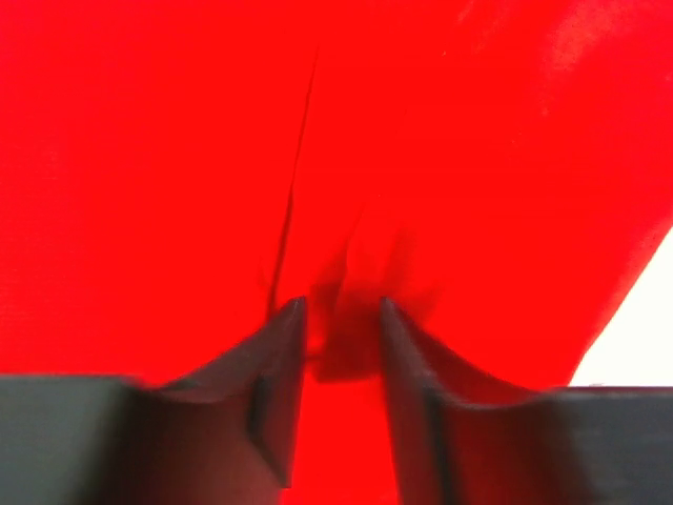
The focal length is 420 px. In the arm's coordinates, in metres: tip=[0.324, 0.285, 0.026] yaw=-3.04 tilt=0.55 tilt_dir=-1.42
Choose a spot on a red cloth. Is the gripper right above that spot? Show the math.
Red cloth: pixel (477, 178)
Going straight down, the gripper lands at: (341, 308)
Offset right in the image ≈ 0.042 m
Offset up in the image ≈ 0.048 m
Image right, in the arm's axes = (cos(yaw), sin(yaw)) = (cos(-3.04), sin(-3.04)) = (-0.995, -0.101)
Image up, in the arm's axes = (-sin(yaw), cos(yaw)) = (0.101, -0.995)
Move = offset right · image right + offset up · image up = 0.042 · (-0.995, -0.101) + 0.048 · (0.101, -0.995) = (-0.037, -0.052) m
Goal = tip + move = (0.324, 0.285) + (-0.037, -0.052) = (0.287, 0.233) m
Distance to move = √((-0.037)² + (-0.052)²) = 0.064 m
Lined up (within 0.02 m)? 0.064 ≥ 0.02, so no
